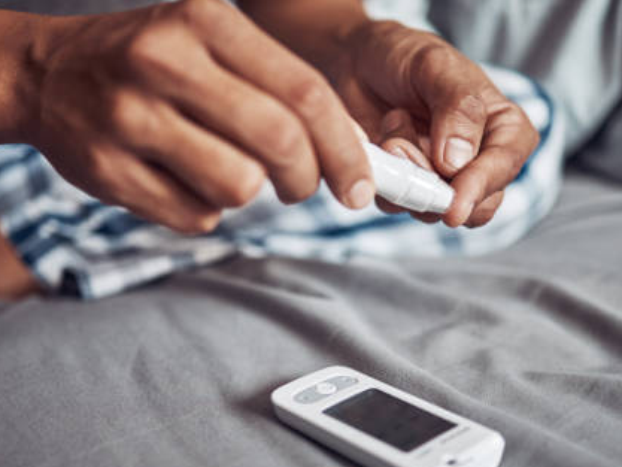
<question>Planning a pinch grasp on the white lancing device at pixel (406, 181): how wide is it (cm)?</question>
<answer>That'd be about 1.9 cm.</answer>
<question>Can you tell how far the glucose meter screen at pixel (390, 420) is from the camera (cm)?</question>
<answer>Depth: 32.2 cm.</answer>
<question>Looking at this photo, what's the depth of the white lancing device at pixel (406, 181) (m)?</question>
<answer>Roughly 0.350 m from the viewpoint.</answer>
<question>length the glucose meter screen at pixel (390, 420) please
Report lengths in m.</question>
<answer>Roughly 0.048 m.</answer>
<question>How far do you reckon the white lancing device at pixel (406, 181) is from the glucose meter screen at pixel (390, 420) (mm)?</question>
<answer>Just about 98 mm.</answer>
